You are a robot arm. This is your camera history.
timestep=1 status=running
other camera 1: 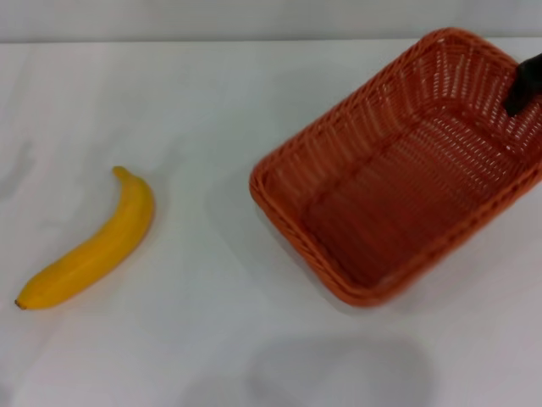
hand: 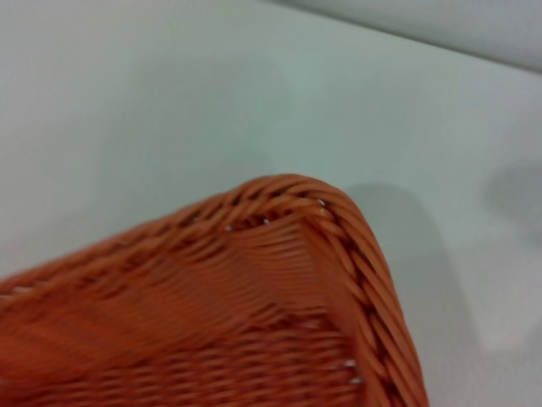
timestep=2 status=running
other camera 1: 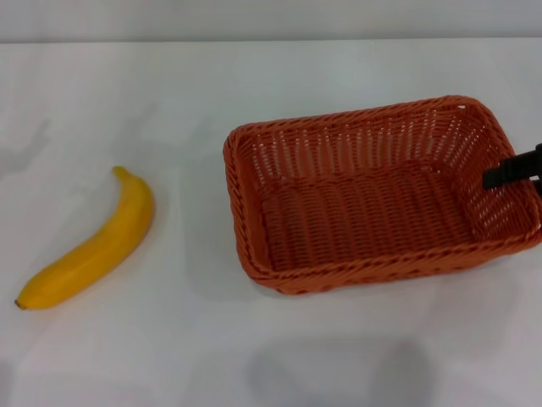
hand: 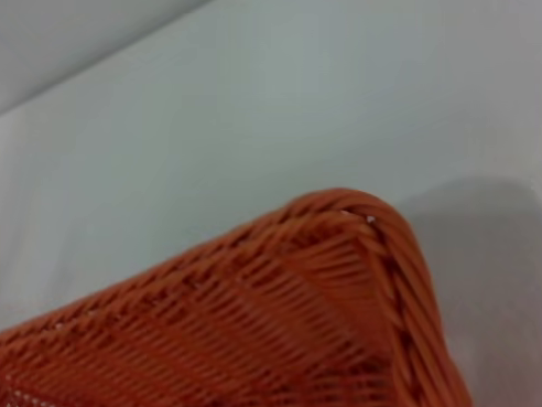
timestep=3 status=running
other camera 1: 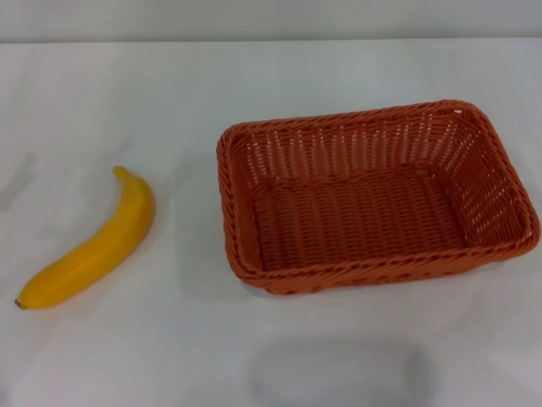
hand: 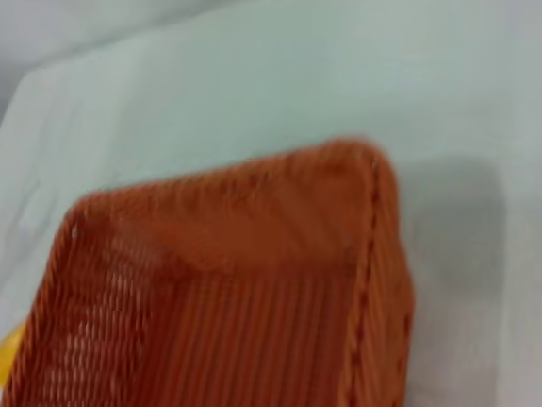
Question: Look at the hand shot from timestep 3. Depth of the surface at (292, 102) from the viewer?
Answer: Looks like 49.5 centimeters.

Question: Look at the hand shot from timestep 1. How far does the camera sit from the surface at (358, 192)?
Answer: Depth: 34.8 centimeters.

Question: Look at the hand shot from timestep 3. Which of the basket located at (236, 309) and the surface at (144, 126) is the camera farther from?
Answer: The surface at (144, 126).

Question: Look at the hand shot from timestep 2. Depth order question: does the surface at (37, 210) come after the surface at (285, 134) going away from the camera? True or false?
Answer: True

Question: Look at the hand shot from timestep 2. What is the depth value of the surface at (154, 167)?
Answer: Its depth is about 46.5 centimeters.

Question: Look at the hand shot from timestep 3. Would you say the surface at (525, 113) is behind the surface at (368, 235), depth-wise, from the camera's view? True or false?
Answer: True

